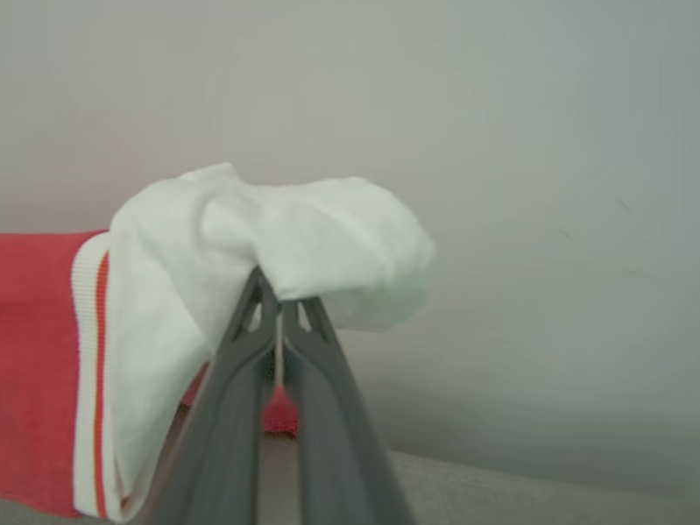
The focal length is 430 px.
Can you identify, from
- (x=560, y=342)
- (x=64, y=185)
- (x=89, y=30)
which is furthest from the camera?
(x=560, y=342)

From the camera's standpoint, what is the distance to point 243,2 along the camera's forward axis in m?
0.23

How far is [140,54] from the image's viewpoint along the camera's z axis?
24.2 cm

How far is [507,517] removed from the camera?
25.1cm

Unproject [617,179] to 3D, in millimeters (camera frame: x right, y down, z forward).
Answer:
(159, -51, 283)

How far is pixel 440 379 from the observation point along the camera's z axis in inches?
16.13

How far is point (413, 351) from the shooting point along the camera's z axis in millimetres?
394

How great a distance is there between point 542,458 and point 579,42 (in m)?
0.33

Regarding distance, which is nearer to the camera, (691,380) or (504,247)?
(504,247)

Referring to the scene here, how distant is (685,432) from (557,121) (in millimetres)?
325

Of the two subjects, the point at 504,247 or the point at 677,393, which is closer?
the point at 504,247

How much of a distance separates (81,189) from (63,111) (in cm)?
6.3

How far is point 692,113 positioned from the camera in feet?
0.84

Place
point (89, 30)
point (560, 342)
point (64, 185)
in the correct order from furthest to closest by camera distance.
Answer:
point (560, 342) → point (64, 185) → point (89, 30)

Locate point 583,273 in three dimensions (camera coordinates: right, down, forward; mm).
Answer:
(162, 8, 330)

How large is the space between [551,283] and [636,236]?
60 millimetres

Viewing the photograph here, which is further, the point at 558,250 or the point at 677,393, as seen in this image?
the point at 677,393

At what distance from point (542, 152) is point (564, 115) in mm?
24

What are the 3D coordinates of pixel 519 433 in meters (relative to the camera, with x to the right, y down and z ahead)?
(0.146, 0.149, 0.404)

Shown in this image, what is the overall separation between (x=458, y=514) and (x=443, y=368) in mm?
163

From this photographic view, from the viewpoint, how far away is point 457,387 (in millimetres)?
413

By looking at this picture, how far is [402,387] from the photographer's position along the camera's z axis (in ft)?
1.34

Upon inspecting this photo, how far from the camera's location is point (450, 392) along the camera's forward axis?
0.41 m
